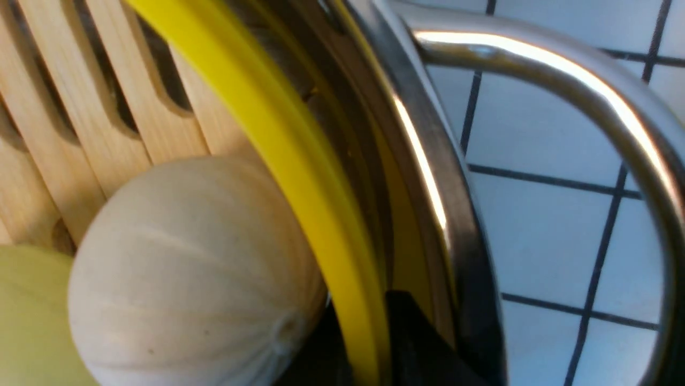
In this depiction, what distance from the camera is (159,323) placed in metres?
0.083

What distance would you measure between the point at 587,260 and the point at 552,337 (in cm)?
2.6

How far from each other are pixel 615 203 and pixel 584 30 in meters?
0.050

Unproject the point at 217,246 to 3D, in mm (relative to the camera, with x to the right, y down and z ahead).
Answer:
(-23, 8, 83)

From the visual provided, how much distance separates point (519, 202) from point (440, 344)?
7.1cm

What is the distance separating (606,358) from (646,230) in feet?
0.134

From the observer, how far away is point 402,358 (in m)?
0.087

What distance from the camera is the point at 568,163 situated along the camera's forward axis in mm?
141

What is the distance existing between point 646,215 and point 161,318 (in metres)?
0.131

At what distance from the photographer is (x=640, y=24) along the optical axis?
0.132 meters

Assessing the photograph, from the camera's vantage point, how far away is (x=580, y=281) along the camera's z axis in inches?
5.74

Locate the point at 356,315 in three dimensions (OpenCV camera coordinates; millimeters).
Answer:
(1, 18, 77)

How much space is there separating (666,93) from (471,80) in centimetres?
5.3

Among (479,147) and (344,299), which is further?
(479,147)

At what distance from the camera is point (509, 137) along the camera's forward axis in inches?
5.61

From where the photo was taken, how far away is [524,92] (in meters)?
0.140

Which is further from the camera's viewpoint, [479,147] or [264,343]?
[479,147]

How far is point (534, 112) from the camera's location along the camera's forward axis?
0.140 m

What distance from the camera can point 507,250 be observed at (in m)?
0.148

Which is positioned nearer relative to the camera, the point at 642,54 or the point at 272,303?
the point at 272,303

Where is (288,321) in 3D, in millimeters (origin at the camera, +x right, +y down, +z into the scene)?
(-11, 21, 84)
